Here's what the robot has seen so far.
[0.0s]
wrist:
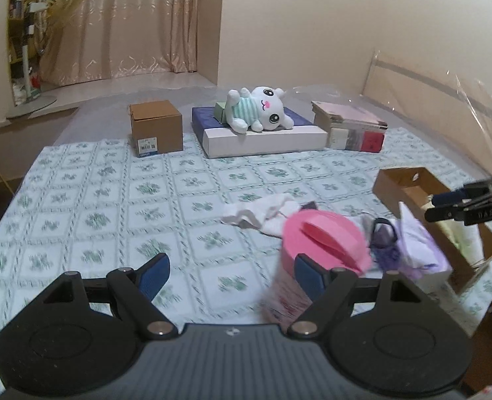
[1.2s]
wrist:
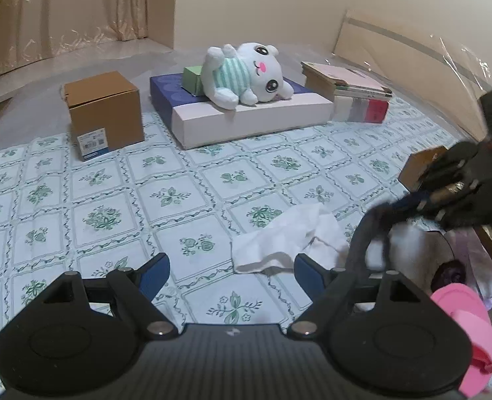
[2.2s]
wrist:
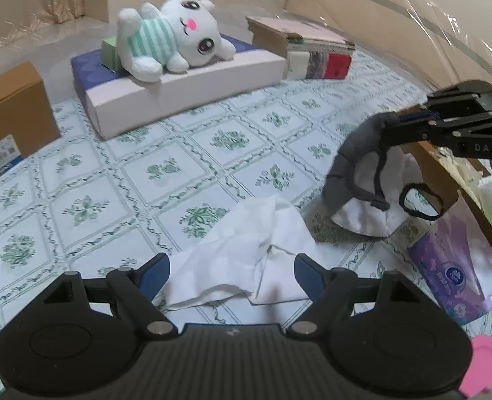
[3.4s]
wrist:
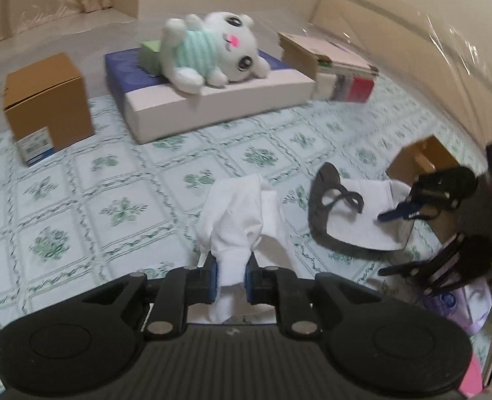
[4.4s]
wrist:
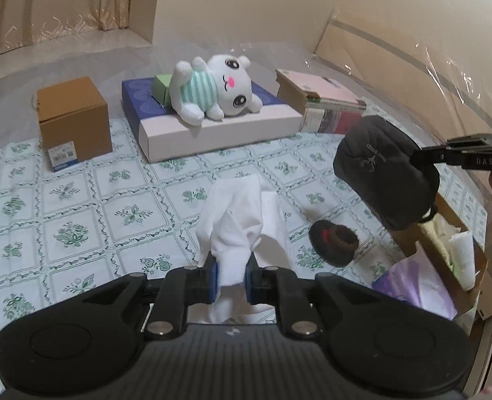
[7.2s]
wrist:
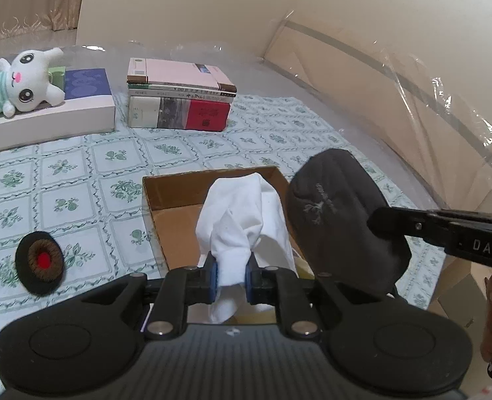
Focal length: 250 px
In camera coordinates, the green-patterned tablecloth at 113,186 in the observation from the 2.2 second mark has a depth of 9.6 inches.
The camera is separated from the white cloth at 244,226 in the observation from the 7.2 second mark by 5.9 inches.
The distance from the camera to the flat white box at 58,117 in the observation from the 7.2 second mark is 13.0 inches.
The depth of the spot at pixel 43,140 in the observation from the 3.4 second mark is 9.7 inches.
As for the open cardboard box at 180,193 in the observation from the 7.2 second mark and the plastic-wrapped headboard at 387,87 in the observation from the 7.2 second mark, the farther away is the plastic-wrapped headboard.
